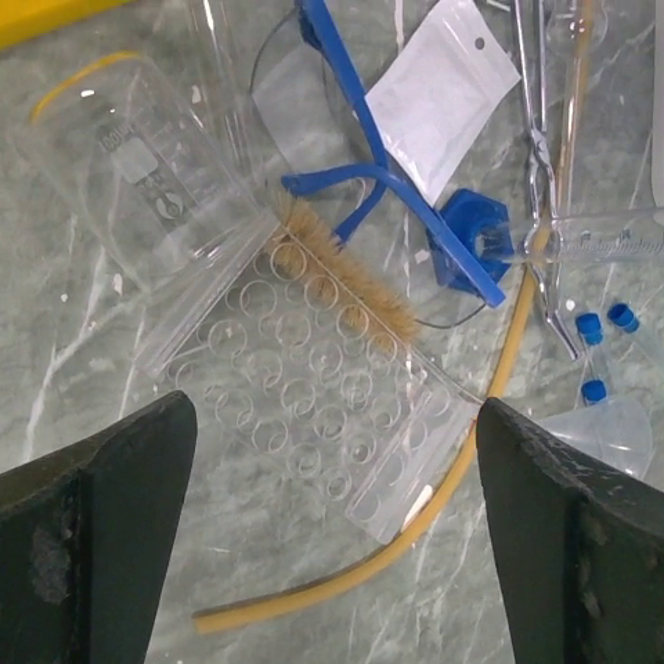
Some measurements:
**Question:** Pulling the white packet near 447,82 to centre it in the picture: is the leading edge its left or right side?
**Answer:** Left.

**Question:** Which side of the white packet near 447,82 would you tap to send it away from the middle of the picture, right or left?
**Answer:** Left.

